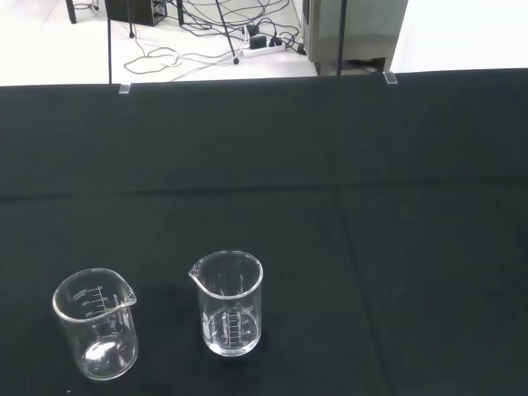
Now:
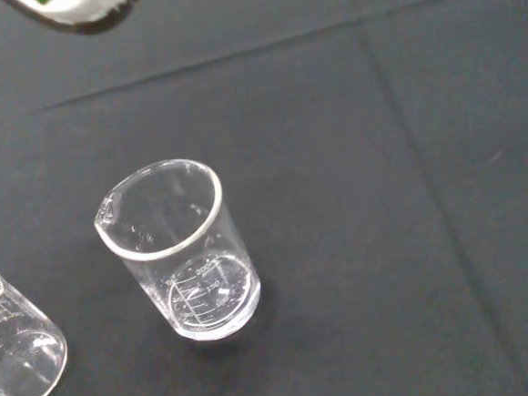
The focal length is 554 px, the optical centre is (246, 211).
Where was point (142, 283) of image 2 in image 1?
[208, 313]
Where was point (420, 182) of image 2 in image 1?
[359, 292]
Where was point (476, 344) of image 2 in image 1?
[375, 383]
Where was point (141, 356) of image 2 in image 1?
[185, 359]
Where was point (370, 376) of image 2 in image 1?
[317, 390]
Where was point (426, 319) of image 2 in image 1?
[351, 367]
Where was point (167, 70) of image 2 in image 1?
[209, 186]
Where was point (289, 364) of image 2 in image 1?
[274, 378]
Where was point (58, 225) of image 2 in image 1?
[130, 271]
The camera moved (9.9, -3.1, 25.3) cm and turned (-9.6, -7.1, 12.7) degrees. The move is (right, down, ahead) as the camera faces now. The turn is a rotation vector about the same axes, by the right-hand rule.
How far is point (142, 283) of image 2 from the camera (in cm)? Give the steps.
In image 1: (208, 313)
Lens distortion: small
Corrected for the turn = (208, 313) rotated by (9.6, 7.1, -12.7) degrees = (289, 218)
Parallax in x = 289 − 142 = 147 px
Pixels from centre = 289 − 246 = 43 px
Depth = (focal length × move right − pixels from centre × move ahead) / parallax = (554 × 9.9 − 43 × 25.3) / 147 = (5484.6 − 1087.9) / 147 = 4396.7 / 147 = 29.9 cm
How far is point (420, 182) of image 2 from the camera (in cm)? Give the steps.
In image 1: (359, 292)
Lens distortion: small
Corrected for the turn = (359, 292) rotated by (9.6, 7.1, -12.7) degrees = (437, 165)
Parallax in x = 437 − 420 = 17 px
Pixels from centre = 437 − 246 = 191 px
Depth = (focal length × move right − pixels from centre × move ahead) / parallax = (554 × 9.9 − 191 × 25.3) / 17 = (5484.6 − 4832.3) / 17 = 652.3 / 17 = 38.4 cm
